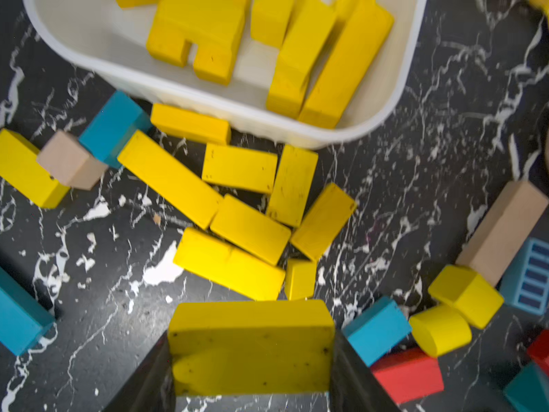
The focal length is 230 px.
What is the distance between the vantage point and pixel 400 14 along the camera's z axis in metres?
0.172

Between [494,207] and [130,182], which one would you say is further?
[494,207]

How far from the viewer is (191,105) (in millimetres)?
165

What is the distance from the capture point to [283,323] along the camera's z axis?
0.077m

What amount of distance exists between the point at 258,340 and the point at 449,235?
227 millimetres

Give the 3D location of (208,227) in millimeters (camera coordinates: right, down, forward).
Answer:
(-60, 18, 200)

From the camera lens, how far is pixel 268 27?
0.617 feet

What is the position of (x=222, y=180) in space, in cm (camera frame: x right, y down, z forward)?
(-4.4, -2.0, 18.8)

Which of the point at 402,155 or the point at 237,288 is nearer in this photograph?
the point at 237,288

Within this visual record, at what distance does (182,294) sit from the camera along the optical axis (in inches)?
7.68

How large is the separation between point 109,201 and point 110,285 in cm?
6.8

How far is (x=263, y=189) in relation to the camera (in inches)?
7.58

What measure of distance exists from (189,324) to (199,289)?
13.4cm

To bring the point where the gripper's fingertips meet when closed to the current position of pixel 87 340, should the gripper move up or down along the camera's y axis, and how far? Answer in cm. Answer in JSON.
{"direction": "down", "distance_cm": 5.6}

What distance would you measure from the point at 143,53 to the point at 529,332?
1.396ft

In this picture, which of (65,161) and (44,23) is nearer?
(44,23)

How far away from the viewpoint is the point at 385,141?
0.733ft

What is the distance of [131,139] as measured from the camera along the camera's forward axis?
0.587 feet

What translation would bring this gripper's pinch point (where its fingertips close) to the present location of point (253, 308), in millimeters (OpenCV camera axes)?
(-1, -17, -12)

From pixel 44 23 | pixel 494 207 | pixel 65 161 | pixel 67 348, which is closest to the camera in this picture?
pixel 44 23

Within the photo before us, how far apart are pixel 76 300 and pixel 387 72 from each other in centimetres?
29.6

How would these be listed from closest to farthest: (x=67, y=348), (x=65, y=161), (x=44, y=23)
1. (x=44, y=23)
2. (x=65, y=161)
3. (x=67, y=348)

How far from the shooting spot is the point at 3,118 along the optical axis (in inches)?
7.12

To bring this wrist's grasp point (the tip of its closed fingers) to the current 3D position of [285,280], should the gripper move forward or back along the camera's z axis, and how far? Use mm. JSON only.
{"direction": "forward", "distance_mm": 107}

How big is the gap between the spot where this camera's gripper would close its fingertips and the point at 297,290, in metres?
0.101

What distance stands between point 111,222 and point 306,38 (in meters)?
0.208

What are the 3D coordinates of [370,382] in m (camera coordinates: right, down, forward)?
(0.027, 0.048, 0.069)
